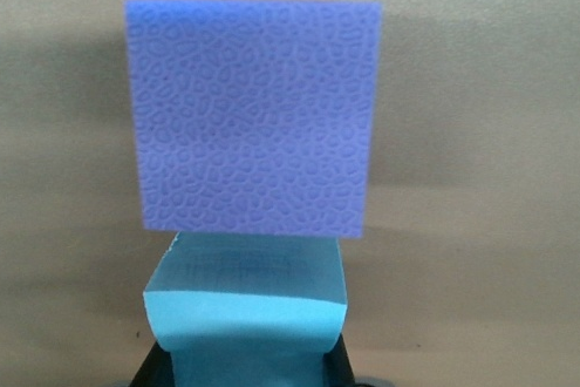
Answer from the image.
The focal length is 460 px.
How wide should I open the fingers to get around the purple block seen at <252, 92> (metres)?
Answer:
0.059m
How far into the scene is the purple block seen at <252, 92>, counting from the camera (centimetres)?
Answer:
10.9cm
